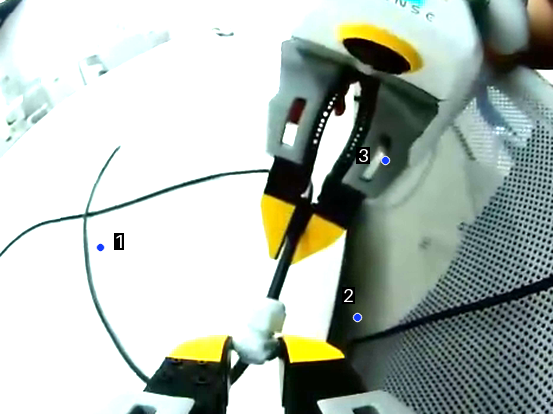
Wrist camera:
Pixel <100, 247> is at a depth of 25.2 centimetres.
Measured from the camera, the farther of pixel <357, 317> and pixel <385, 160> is pixel <357, 317>.
